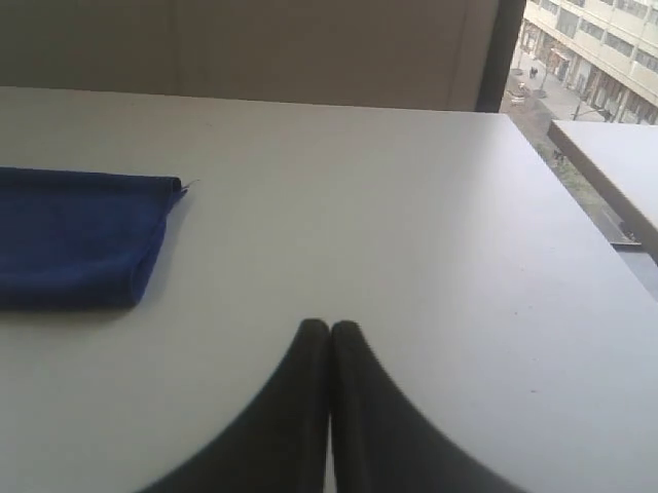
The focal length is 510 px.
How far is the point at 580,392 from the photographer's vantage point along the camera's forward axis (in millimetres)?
319

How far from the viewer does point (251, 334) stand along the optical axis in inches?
13.70

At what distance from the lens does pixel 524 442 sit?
11.34 inches

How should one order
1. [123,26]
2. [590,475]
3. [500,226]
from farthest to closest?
[123,26] → [500,226] → [590,475]

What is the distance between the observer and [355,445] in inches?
2.75

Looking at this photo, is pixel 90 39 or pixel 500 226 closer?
pixel 500 226

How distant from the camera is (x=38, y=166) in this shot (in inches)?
21.04

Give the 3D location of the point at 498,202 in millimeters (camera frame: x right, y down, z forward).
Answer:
(173, -22, 518)

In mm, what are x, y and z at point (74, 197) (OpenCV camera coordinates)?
(-231, -24, 465)

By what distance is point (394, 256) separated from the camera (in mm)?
432

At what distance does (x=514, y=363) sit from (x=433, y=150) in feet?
1.104

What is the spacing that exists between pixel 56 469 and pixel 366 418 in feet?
0.837

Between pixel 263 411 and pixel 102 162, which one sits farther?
pixel 102 162

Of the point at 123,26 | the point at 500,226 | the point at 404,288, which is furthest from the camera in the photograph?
the point at 123,26

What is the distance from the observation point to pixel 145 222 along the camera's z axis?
438mm

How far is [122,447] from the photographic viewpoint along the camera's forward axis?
0.902 feet

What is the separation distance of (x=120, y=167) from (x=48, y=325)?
0.235 m

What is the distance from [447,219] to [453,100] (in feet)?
1.764

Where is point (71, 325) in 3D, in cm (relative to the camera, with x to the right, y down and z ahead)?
(-17.5, 6.9, 34.8)

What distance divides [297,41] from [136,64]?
26.8cm

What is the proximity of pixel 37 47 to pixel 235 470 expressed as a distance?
927mm

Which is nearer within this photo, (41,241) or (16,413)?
(16,413)

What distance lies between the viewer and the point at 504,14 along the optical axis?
89.3cm
